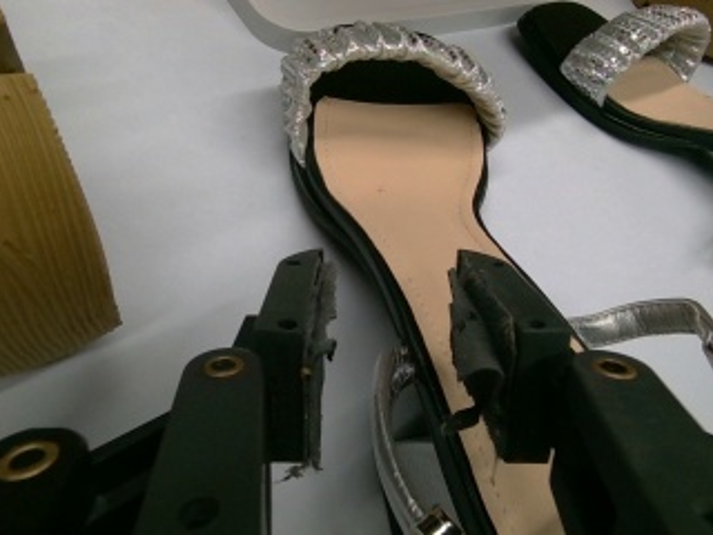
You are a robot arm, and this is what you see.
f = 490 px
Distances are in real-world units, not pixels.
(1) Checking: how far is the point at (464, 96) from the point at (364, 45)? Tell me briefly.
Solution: roughly 6.9 centimetres
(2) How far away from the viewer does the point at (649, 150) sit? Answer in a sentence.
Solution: I'd estimate 28.2 centimetres.
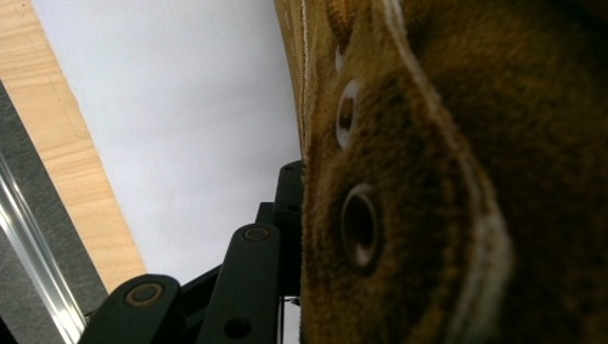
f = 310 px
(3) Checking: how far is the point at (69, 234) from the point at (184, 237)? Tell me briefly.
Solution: roughly 68.4 centimetres
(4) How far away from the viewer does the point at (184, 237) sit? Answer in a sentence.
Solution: I'd estimate 19.3 centimetres.
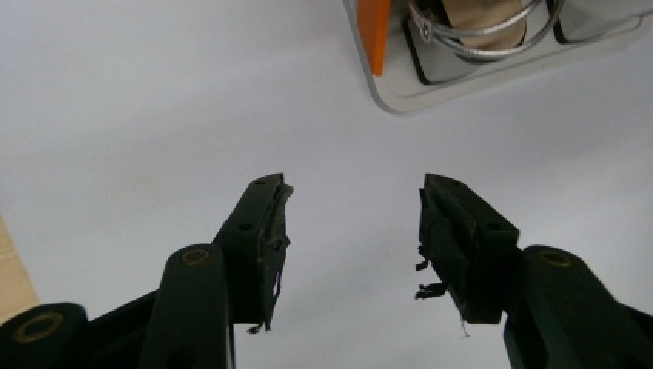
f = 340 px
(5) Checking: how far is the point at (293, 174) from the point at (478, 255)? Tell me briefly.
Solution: roughly 17.7 centimetres
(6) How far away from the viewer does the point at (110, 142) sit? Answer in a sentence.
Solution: I'd estimate 22.2 centimetres.
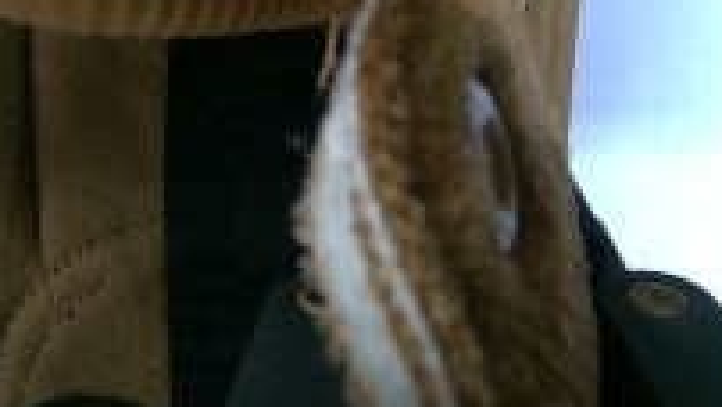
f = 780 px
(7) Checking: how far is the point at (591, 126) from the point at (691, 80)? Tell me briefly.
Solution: roughly 4.8 centimetres
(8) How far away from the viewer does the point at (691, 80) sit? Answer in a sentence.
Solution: I'd estimate 34.1 centimetres.
